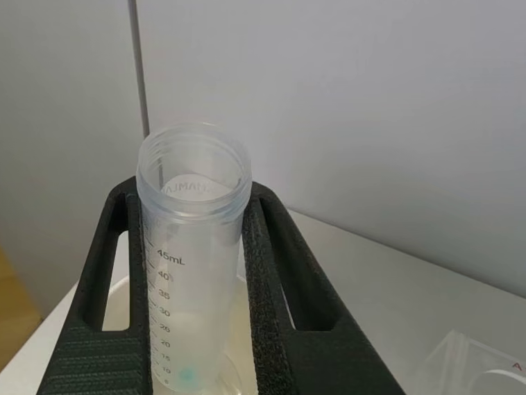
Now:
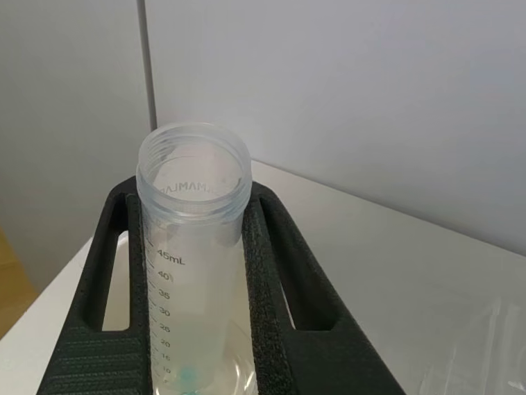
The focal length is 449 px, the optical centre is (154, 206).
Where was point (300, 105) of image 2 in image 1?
[284, 146]
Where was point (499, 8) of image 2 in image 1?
[456, 74]
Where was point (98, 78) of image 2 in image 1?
[97, 112]
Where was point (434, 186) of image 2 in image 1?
[408, 222]
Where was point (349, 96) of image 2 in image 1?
[328, 140]
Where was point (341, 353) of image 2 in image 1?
on the gripper
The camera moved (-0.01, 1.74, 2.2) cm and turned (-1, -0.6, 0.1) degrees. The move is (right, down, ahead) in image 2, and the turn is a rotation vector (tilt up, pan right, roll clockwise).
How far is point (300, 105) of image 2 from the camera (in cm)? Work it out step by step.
In image 1: (284, 146)
Lens distortion: small
Without the rotation = (284, 146) rotated by (1, 0.6, -0.1) degrees = (289, 138)
Disparity in y = 138 − 105 = 33 px
Pixels from centre = 138 − 206 = -68 px
Depth = (focal length × move down − pixels from centre × move ahead) ÷ disparity = (449 × 1.74 − (-68) × 2.2) ÷ 33 = (781.26 − (-149.6)) ÷ 33 = 930.86 ÷ 33 = 28.2 cm
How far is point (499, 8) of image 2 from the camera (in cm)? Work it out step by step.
In image 1: (456, 74)
Lens distortion: small
Without the rotation = (456, 74) rotated by (1, 0.6, -0.1) degrees = (464, 64)
Disparity in y = 64 − 8 = 56 px
Pixels from centre = 64 − 206 = -142 px
Depth = (focal length × move down − pixels from centre × move ahead) ÷ disparity = (449 × 1.74 − (-142) × 2.2) ÷ 56 = (781.26 − (-312.4)) ÷ 56 = 1093.66 ÷ 56 = 19.5 cm
